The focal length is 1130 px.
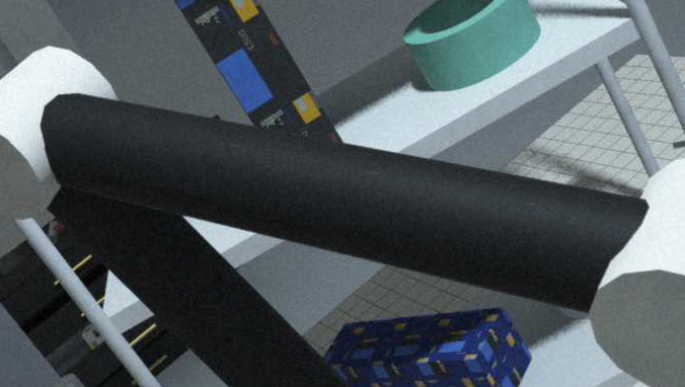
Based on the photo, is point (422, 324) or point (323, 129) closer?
point (323, 129)

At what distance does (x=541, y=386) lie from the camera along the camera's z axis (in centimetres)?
104.8

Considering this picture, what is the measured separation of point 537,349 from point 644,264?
0.637 meters

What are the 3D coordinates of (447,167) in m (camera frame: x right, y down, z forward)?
(0.052, -0.013, 0.561)

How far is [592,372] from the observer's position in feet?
3.373

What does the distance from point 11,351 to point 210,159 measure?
179.7 centimetres

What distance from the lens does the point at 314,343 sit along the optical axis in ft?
4.468

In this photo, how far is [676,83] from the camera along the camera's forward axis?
2.959 ft

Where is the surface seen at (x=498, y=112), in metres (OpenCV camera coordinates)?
(0.124, -0.064, 0.899)

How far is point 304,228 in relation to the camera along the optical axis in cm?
58.4

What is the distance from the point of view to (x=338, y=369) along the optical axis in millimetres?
1122

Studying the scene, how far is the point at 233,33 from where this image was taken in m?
0.894

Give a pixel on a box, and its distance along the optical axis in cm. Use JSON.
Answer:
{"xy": [245, 47], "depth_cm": 89.9}

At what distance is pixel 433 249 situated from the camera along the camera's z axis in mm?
548

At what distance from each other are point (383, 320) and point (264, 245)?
27.3 centimetres

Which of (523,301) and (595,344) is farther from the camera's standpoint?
(523,301)

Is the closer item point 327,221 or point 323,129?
point 327,221

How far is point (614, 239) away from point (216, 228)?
0.514m
